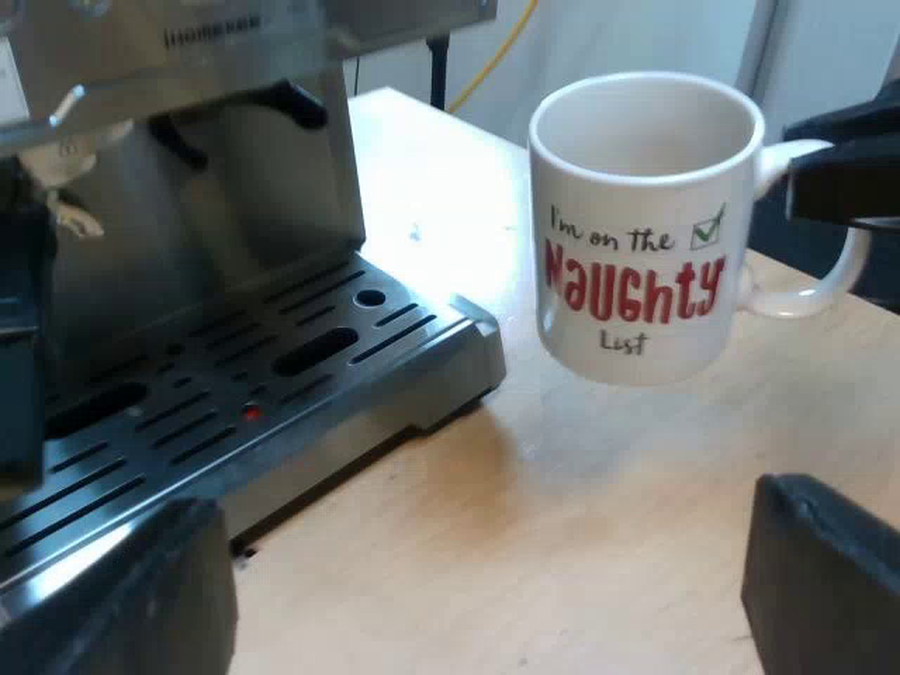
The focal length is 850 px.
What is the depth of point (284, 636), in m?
0.391
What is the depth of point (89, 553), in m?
0.353
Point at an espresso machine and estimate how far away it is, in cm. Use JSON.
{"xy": [204, 343], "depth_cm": 46.3}
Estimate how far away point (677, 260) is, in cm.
30.1
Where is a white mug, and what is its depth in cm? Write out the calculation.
Pixel: (651, 162)
Edge pixels: (694, 76), (707, 363)
Span in pixels = sqrt((707 - 694)^2 + (363 - 76)^2) = 287 px
Real span: about 11.0 cm
Distance = focal length * real span / span in pixels = 850 * 11.0 / 287 = 32.6 cm
